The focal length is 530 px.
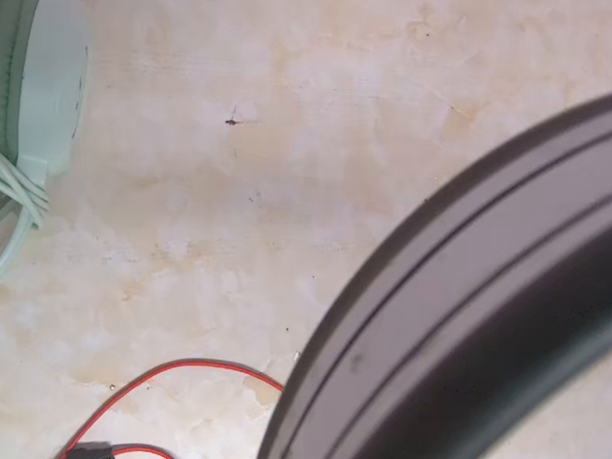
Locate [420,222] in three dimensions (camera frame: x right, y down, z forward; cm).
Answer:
(1.5, -0.1, 7.4)

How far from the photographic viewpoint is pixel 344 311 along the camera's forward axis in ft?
0.244

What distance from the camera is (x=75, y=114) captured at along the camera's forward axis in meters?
0.280

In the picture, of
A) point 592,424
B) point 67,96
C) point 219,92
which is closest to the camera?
point 67,96

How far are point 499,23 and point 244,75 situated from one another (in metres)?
0.303

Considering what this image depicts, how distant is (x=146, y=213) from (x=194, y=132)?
72 millimetres

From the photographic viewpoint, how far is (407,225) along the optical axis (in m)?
0.076

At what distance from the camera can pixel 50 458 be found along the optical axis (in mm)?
315

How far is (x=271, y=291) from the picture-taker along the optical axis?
41.1 centimetres

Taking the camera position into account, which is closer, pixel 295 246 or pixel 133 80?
pixel 133 80

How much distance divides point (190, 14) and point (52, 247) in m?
0.199

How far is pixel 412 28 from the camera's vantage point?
526 millimetres

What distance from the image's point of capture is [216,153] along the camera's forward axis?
40.7 centimetres

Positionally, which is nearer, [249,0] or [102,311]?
[102,311]

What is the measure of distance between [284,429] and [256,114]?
37.5 centimetres

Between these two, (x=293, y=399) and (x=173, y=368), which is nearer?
(x=293, y=399)

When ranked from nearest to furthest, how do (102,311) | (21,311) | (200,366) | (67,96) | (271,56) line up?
1. (67,96)
2. (21,311)
3. (102,311)
4. (200,366)
5. (271,56)

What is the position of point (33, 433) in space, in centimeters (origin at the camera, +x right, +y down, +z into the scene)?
(-17.6, 12.2, 31.2)

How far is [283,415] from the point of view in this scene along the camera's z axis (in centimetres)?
7.6

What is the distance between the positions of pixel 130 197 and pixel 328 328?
12.59 inches

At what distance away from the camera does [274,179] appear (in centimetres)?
42.8

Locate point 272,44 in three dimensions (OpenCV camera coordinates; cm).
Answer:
(-3.0, -14.1, 44.6)

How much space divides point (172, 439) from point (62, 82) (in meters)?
0.230
